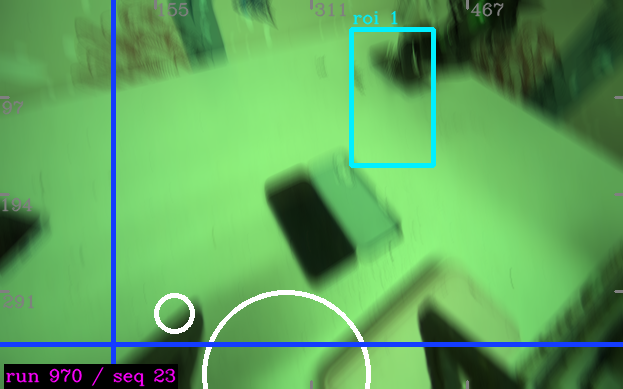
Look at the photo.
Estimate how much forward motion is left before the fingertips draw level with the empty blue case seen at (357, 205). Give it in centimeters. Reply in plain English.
Still 22.0 cm.

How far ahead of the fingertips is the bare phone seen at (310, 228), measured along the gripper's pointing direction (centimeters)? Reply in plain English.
Roughly 18.3 cm.

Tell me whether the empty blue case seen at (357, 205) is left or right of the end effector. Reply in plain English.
My answer: right.

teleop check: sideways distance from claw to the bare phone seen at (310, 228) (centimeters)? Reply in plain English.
0.3 cm to the right or so.

